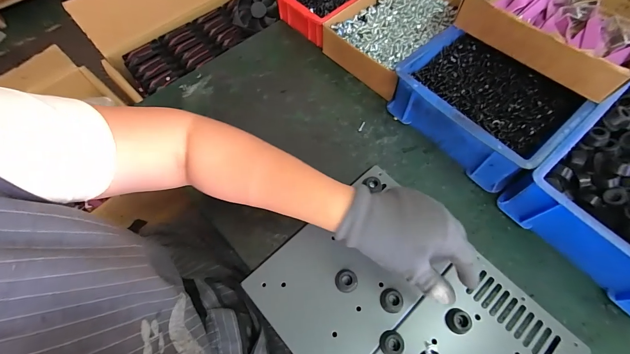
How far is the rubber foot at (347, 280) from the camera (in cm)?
33.4
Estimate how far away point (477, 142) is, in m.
0.374
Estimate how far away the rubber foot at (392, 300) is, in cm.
32.2
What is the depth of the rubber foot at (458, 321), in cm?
31.3
